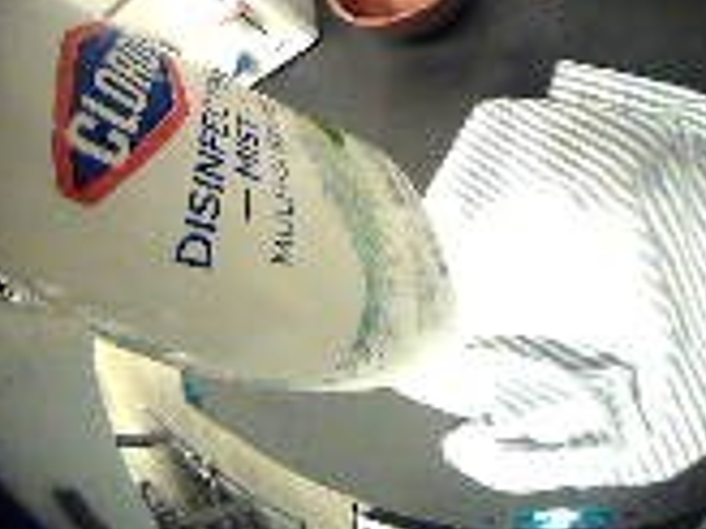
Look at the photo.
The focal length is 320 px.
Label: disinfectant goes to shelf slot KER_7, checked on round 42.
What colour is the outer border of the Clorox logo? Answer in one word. Red
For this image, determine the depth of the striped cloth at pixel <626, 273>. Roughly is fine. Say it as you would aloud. nineteen centimetres
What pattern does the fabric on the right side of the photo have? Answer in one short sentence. It has thin dark stripes on a white background.
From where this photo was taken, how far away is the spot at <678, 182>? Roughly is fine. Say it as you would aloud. sixteen centimetres
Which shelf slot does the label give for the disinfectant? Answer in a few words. Shelf slot KER_7
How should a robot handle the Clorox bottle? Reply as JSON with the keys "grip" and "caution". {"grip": "hold firmly around the body without crushing it", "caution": "keep it steady and avoid triggering any spray"}
